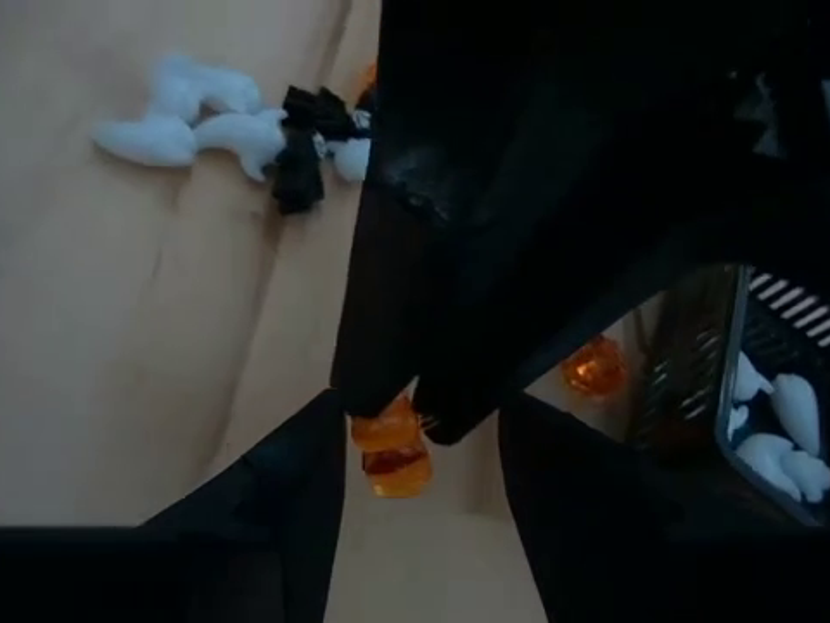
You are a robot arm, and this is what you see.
which direction should the robot hand go, and how much, to face the basket at pixel x=735, y=310 straight on
Answer: To line the gripper up with the basket at pixel x=735, y=310, it should move 3.7 inches to the right and 0.0 inches up.
